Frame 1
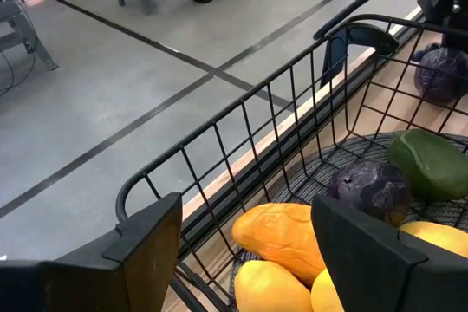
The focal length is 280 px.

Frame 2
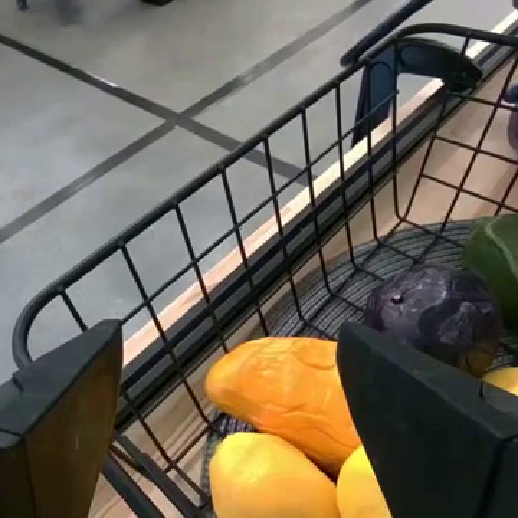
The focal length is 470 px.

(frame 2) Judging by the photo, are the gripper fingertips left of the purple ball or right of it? Left
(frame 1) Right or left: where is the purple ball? Right
